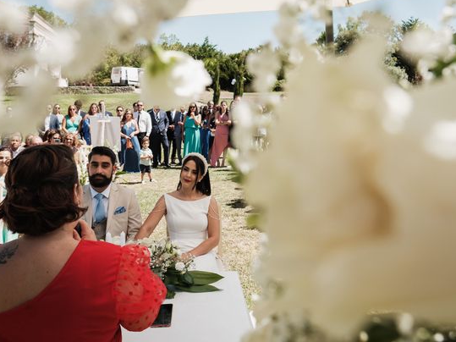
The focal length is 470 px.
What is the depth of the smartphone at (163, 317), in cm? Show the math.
Opposite edges: (163, 303), (163, 327)
Actual size across the view ≈ 12.3 cm
Size in pixels = 327 - 303 = 24 px
Depth = focal length * actual size / size in pixels = 470 * 12.3 / 24 = 240.9 cm
